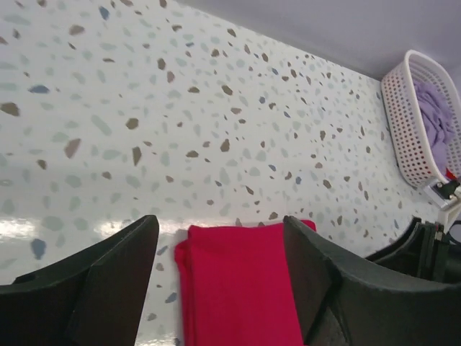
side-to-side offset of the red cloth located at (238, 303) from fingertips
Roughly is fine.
12 mm right

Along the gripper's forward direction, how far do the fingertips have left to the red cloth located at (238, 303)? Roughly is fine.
34 mm

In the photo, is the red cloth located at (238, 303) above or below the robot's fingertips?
below

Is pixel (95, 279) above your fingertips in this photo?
no

